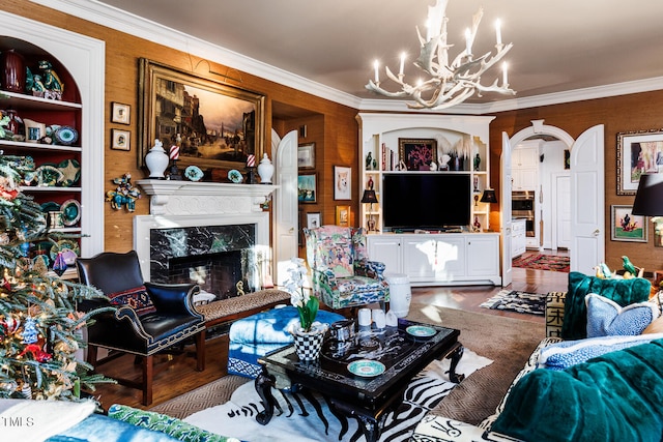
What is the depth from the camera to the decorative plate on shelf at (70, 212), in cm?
323.4
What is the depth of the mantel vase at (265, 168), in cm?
459.0
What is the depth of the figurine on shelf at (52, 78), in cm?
317.8
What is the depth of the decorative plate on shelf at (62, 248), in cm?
316.2
